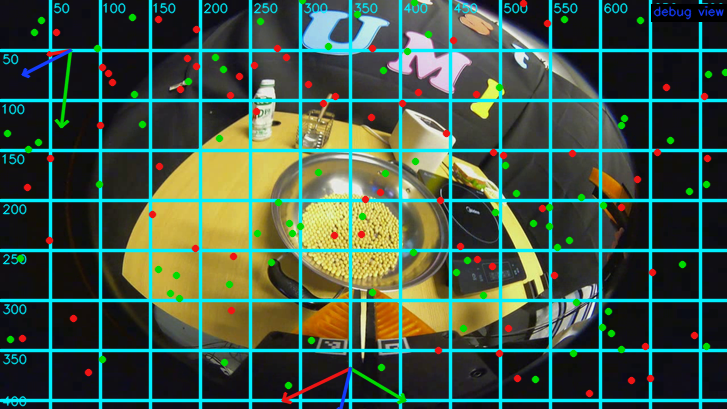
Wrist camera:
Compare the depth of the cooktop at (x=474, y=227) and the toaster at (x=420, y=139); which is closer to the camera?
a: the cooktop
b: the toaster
a
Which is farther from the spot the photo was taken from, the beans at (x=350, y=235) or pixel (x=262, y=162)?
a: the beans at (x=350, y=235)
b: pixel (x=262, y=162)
b
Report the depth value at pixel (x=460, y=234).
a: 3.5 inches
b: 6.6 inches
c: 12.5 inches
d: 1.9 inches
c
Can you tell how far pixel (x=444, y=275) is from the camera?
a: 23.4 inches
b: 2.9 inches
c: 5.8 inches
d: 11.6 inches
d
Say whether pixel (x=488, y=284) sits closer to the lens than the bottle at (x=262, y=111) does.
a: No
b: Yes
b
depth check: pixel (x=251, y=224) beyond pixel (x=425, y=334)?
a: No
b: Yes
b
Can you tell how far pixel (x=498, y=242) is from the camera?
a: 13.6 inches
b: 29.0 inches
a
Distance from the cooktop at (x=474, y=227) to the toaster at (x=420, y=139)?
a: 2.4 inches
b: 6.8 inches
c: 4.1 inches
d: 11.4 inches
d
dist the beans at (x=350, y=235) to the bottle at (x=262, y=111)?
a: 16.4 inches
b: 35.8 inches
a
